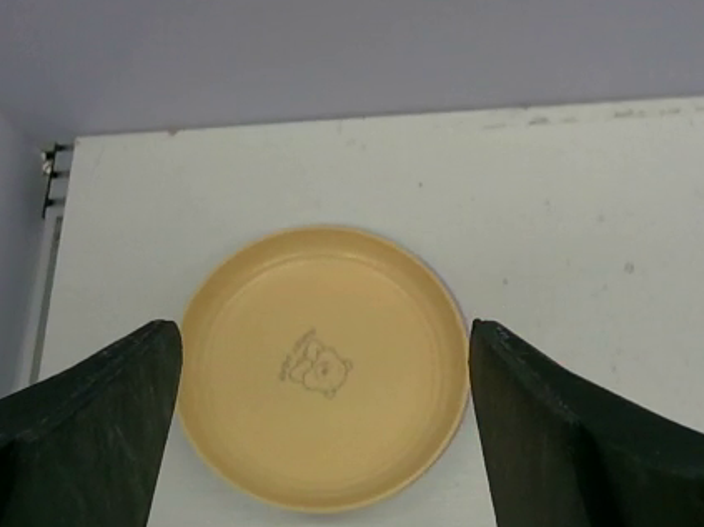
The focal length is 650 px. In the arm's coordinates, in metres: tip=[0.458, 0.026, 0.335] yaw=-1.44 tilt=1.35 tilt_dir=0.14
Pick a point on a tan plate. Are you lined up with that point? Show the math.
Tan plate: pixel (327, 383)
Going straight down, the gripper lands at: (368, 492)
Gap right in the image ≈ -0.027 m
Gap up in the image ≈ 0.072 m
Image right, in the arm's axes = (cos(yaw), sin(yaw)) = (cos(-1.44), sin(-1.44)) = (0.130, -0.991)
Image up, in the arm's axes = (-sin(yaw), cos(yaw)) = (0.991, 0.130)
Move = gap right × image right + gap up × image up = -0.027 × (0.130, -0.991) + 0.072 × (0.991, 0.130) = (0.068, 0.036) m
New position = tip + move = (0.458, 0.026) + (0.068, 0.036) = (0.526, 0.062) m
Distance to move = √(0.068² + 0.036²) = 0.077 m
Lined up (within 0.02 m)? 0.077 ≥ 0.02, so no
